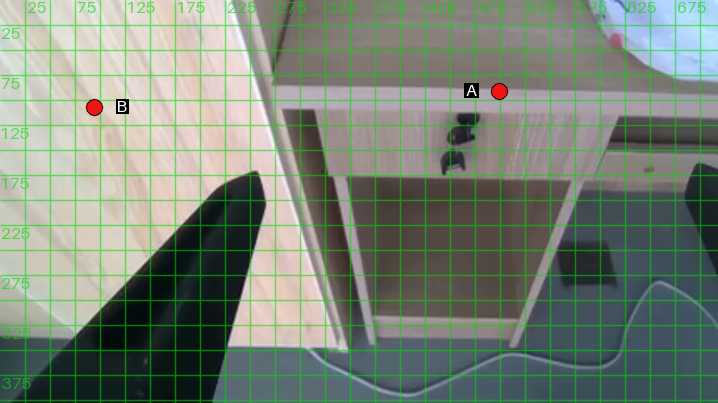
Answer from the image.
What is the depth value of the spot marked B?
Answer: 21.1 in.
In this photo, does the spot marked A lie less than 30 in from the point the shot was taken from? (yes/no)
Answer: Yes.
